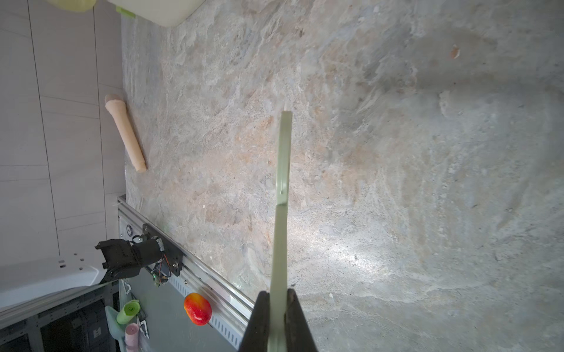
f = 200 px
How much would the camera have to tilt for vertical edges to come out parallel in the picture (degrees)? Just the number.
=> 58
